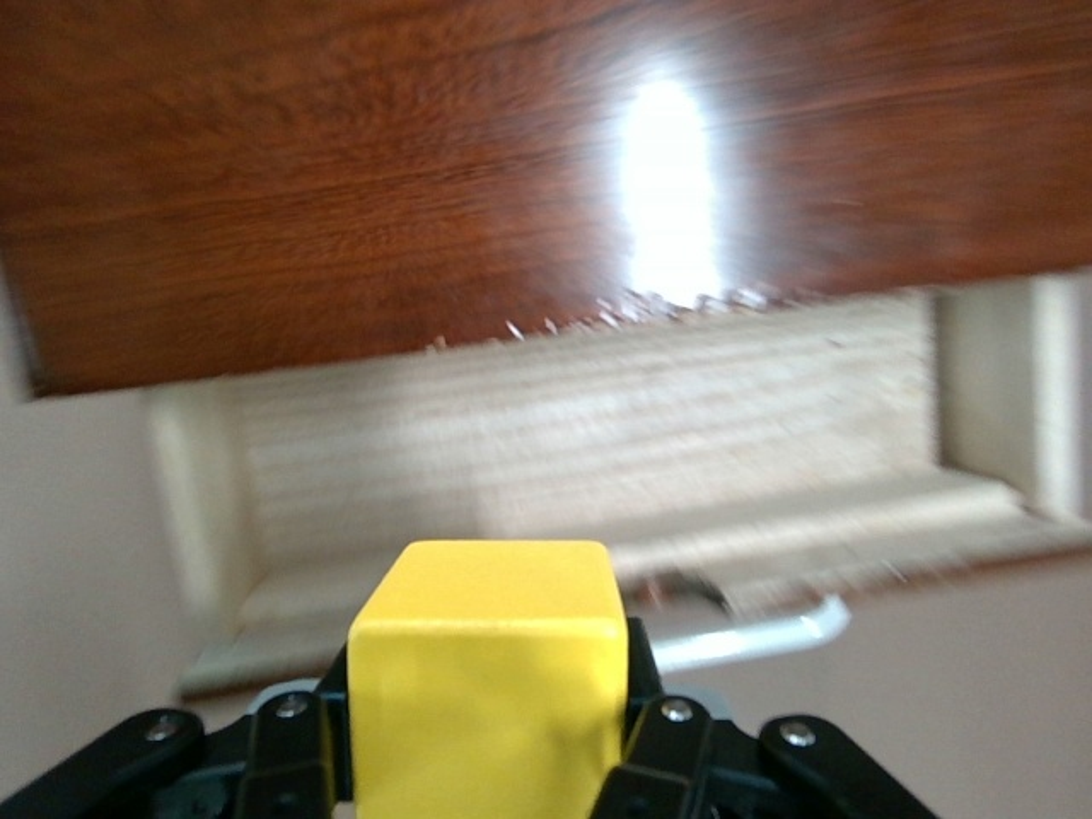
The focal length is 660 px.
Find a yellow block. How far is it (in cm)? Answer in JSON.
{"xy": [487, 644], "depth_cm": 11.9}
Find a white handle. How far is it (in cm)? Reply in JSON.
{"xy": [809, 630], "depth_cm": 27.6}
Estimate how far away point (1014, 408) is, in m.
0.270
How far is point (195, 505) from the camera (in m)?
0.223
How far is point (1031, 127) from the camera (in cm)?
19.2
